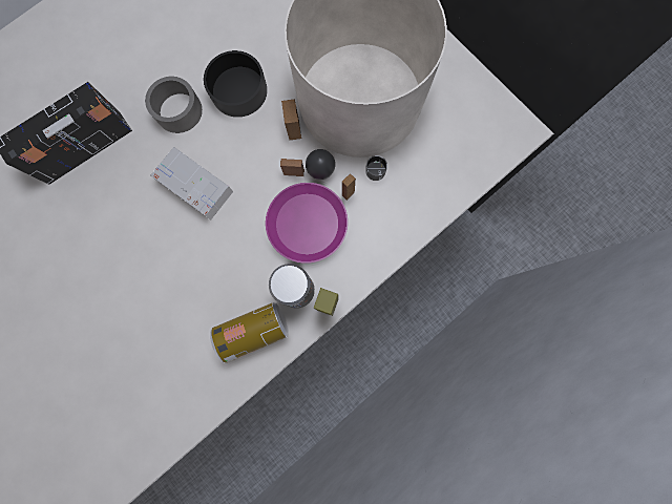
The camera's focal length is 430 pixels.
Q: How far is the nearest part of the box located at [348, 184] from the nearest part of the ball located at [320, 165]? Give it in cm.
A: 4 cm
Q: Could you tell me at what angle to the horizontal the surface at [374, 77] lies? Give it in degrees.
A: 0 deg
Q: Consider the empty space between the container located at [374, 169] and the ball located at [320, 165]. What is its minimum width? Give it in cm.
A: 6 cm
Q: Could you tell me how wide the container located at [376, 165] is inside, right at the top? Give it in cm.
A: 4 cm
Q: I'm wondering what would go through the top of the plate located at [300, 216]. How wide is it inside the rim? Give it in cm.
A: 15 cm
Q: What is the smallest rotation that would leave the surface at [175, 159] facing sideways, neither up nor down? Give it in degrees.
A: 90 deg
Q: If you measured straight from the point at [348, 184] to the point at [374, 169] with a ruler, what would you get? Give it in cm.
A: 11 cm
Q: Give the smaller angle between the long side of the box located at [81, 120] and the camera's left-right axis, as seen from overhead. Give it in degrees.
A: 36 deg
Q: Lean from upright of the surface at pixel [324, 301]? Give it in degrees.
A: 90 deg
